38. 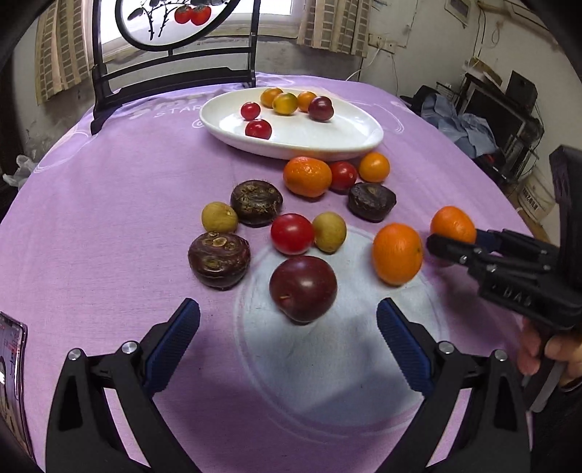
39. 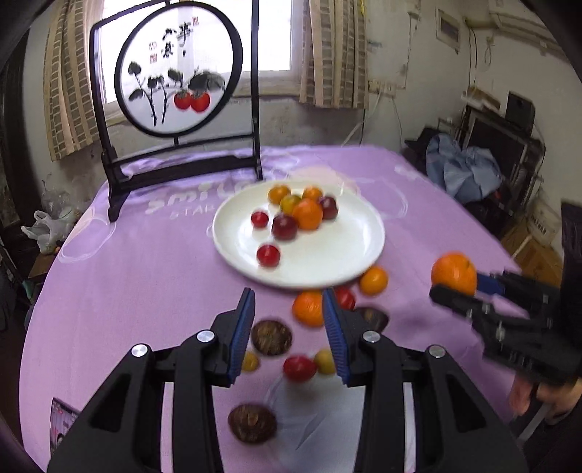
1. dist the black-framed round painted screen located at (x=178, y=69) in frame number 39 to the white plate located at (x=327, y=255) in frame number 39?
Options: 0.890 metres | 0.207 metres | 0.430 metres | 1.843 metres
0.430 metres
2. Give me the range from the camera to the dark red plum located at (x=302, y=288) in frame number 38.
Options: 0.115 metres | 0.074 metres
0.115 metres
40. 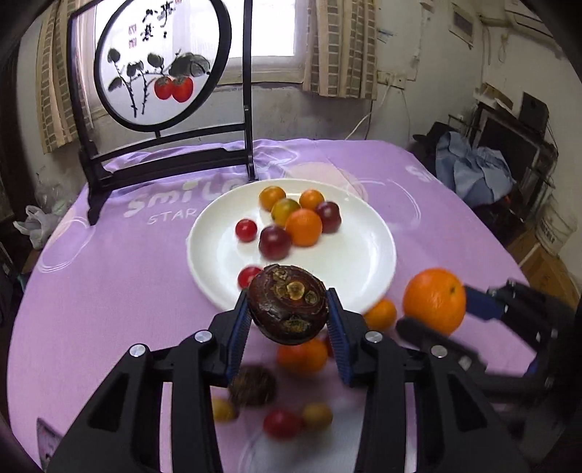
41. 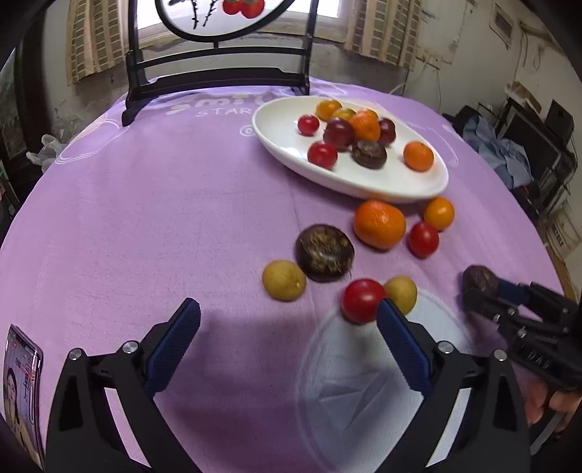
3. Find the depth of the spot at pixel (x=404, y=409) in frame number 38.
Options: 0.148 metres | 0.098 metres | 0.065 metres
0.098 metres
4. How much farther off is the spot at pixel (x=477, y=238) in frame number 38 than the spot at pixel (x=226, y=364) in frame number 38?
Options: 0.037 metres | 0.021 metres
0.037 metres
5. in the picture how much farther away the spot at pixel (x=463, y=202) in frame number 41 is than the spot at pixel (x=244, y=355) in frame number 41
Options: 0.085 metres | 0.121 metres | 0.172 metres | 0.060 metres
0.121 metres
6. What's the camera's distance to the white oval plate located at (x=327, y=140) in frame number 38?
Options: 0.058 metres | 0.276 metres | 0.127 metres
0.276 metres
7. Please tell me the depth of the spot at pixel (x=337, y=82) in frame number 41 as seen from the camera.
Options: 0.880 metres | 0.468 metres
0.880 metres
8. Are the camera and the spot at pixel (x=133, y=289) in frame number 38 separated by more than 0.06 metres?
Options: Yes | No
Yes
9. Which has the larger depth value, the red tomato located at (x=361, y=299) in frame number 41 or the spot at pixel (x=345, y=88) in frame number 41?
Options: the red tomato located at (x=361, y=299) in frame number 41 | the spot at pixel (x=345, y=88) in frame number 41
the spot at pixel (x=345, y=88) in frame number 41
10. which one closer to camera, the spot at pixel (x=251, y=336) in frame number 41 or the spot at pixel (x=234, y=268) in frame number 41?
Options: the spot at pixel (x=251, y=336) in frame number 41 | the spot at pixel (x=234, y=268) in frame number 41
the spot at pixel (x=251, y=336) in frame number 41
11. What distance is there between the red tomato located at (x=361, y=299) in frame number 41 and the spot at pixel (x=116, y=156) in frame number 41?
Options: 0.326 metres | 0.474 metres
0.326 metres
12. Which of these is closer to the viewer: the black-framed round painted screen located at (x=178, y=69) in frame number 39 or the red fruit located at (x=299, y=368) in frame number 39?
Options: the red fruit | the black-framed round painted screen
the red fruit
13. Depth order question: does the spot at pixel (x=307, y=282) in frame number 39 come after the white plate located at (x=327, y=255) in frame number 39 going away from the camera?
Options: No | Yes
No
